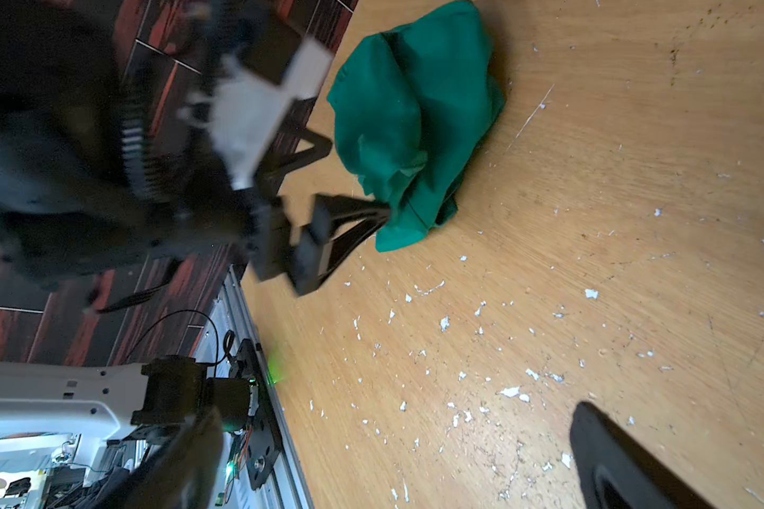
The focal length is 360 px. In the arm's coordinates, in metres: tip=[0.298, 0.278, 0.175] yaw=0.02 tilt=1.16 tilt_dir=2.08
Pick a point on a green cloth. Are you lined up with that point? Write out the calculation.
Green cloth: at (418, 116)
Spot straight below the gripper: (604, 418)
Offset right in the image: about -0.068 m
Offset up in the image: about 0.209 m
Image right, in the arm's axes = (cos(yaw), sin(yaw)) = (cos(0.02), sin(0.02)) = (1.000, 0.020)
Image up, in the arm's axes = (-sin(yaw), cos(yaw)) = (-0.020, 1.000)
Move = offset right * image right + offset up * image up = -0.068 * (1.000, 0.020) + 0.209 * (-0.020, 1.000) = (-0.072, 0.208) m
Target = tip + move = (0.298, 0.278) + (-0.072, 0.208) = (0.226, 0.486) m
Distance to move = sqrt((-0.072)^2 + 0.208^2) = 0.220 m
Lined up (within 0.02 m)? 0.220 >= 0.02, so no
